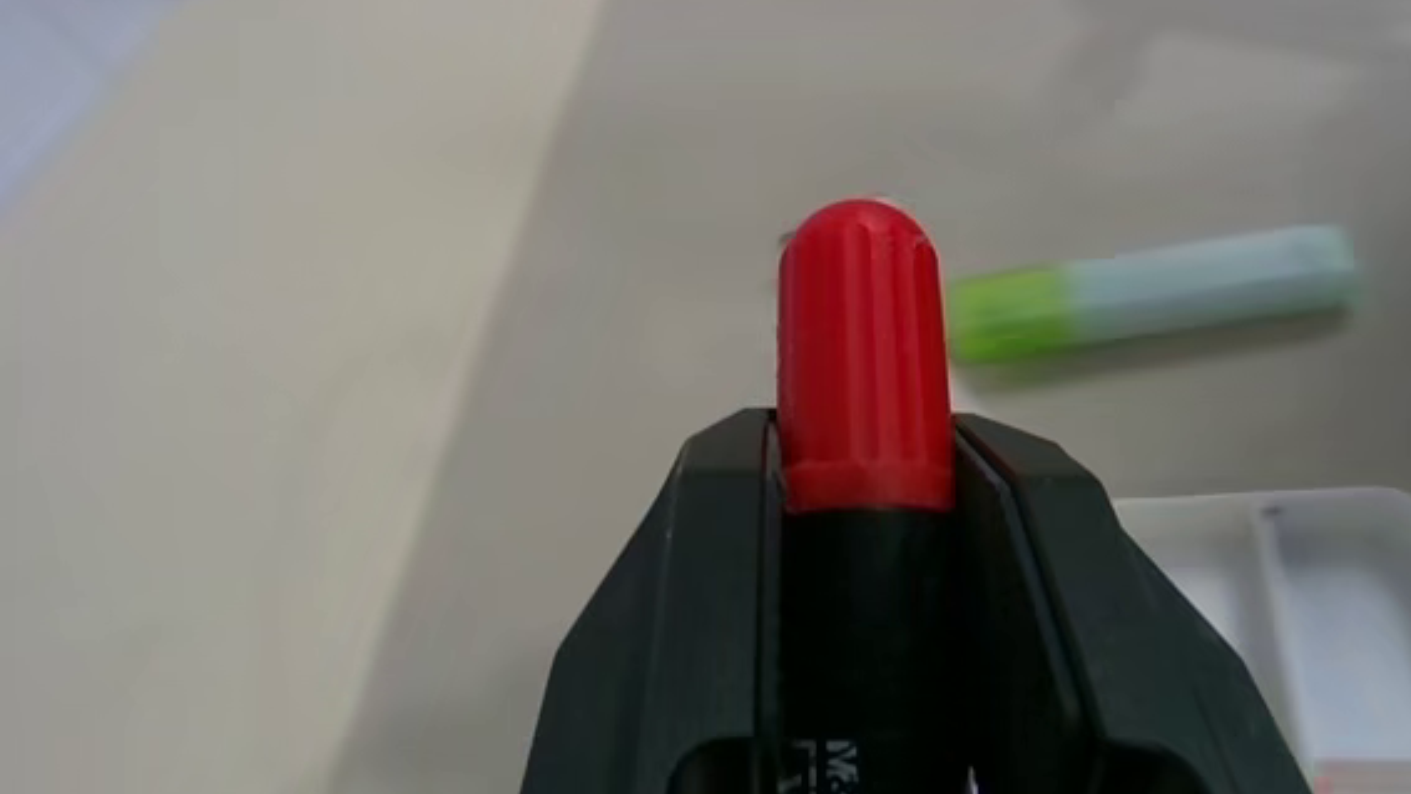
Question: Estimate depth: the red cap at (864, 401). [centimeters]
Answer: Estimated at 9.0cm.

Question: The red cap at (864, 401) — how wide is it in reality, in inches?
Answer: Looks like 0.6in.

